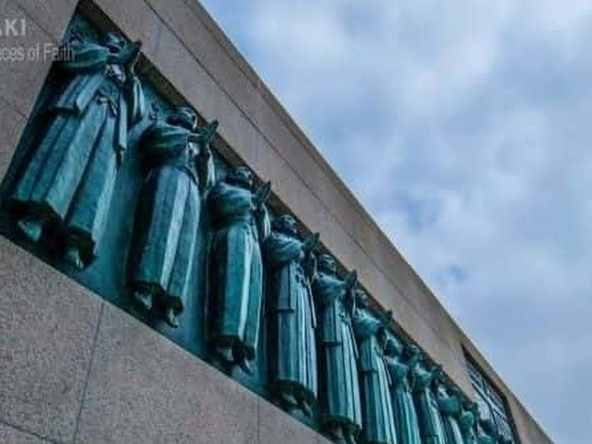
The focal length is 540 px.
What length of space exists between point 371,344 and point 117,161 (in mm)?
3668

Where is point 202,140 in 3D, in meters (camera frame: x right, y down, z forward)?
(-0.77, -0.67, 4.46)

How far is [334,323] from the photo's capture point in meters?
5.49

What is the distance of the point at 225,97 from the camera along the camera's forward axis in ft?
19.2

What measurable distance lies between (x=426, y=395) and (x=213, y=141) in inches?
168

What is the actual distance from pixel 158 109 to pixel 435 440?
197 inches

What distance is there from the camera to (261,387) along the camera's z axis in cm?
437

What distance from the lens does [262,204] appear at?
5.20 metres

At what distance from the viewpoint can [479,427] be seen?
28.4 ft

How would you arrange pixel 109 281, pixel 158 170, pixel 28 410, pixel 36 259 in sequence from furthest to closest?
1. pixel 158 170
2. pixel 109 281
3. pixel 36 259
4. pixel 28 410

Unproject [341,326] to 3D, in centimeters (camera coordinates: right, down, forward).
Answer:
(46, 108, 555)

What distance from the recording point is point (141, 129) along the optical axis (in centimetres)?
426

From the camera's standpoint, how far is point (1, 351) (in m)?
2.39

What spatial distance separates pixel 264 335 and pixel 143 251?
166cm

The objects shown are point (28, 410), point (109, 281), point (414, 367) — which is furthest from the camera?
point (414, 367)

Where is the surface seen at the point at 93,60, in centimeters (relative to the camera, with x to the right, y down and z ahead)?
(-139, -111, 370)

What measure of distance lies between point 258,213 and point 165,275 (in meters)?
1.82

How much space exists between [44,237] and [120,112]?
1.11m

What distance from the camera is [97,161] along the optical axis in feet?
10.6

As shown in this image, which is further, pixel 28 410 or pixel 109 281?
pixel 109 281

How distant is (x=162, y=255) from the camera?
3457 mm

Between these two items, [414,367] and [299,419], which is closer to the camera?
[299,419]

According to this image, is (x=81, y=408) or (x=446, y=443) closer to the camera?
(x=81, y=408)
